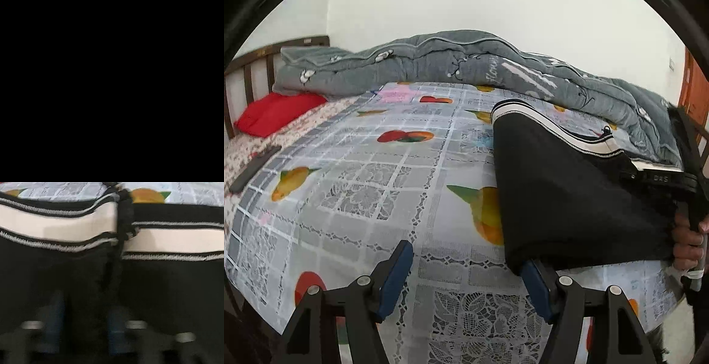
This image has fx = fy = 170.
Query: Roughly how far is the black pants at (16, 283) from pixel (97, 183) in the actual scene?
A: 7.9 cm
B: 4.9 cm
C: 20.7 cm
D: 12.8 cm
Result: C
Query: the depth at pixel (192, 305)?
A: 20.2 cm
B: 34.9 cm
C: 60.1 cm
D: 11.8 cm
Result: D
Query: Depth reading at the black pants at (16, 283)?
A: 25.0 cm
B: 2.9 cm
C: 12.2 cm
D: 5.9 cm
Result: C
